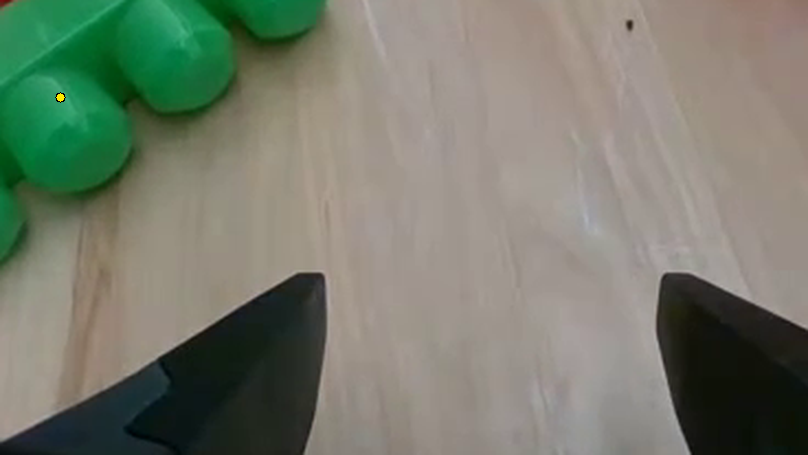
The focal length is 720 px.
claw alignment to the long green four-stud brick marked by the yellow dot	9.5 centimetres left and 1.5 centimetres up
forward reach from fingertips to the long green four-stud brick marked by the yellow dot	6.5 centimetres
